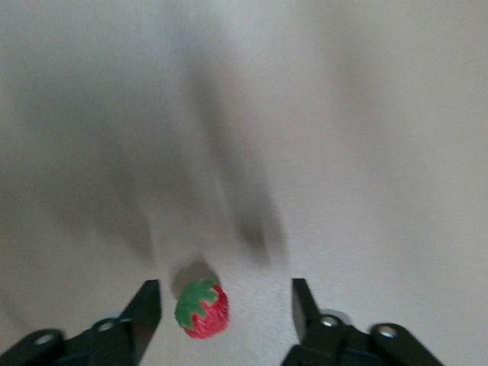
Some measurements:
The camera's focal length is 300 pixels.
Question: For the gripper to line up with the strawberry, what vertical move in the end effector's frame is needed?
Answer: 1.1 cm down

Question: How far is the strawberry from where the picture was taken?
Answer: Approximately 16.8 cm

Question: To grab the strawberry, do I steer left or right?
Answer: Left

